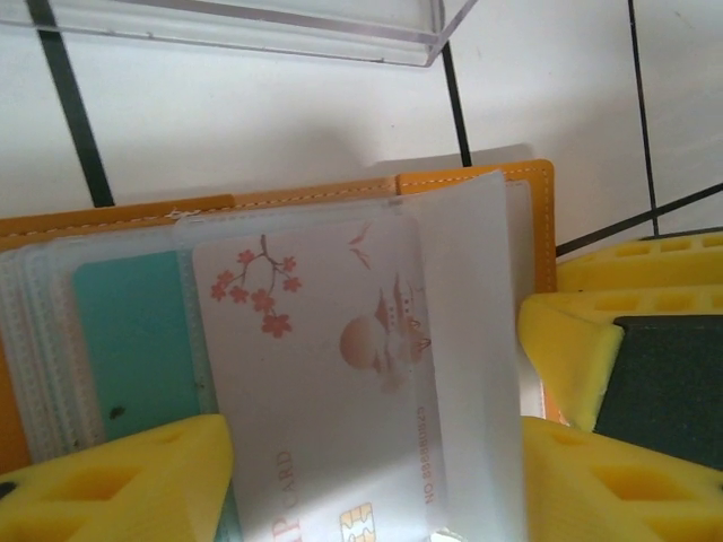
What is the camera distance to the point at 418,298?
0.375ft

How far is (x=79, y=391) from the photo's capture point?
0.260 ft

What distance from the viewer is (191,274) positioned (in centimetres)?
8.6

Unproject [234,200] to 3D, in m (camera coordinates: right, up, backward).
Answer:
(-0.029, 0.017, -0.102)

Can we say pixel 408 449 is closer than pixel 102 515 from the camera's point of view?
No

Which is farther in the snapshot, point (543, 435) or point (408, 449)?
point (408, 449)

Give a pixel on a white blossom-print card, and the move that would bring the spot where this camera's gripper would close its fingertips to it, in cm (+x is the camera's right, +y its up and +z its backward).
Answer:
[327,361], offset (-0.9, 1.4, -0.9)

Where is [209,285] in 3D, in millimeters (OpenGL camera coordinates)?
(-29, -2, -88)

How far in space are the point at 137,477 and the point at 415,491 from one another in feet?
0.24

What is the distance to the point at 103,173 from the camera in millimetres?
92

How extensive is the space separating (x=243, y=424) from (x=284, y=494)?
0.02 meters

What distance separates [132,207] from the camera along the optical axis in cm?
9.2

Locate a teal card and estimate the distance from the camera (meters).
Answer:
(136, 339), 0.083 meters

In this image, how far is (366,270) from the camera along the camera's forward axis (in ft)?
0.35

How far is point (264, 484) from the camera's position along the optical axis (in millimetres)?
97

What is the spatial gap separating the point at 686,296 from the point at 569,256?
6.1 centimetres

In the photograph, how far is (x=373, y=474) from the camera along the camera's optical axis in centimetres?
11.1

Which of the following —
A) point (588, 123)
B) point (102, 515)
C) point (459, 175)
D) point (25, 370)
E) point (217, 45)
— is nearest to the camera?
point (102, 515)

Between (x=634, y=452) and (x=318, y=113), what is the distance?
9.9 centimetres
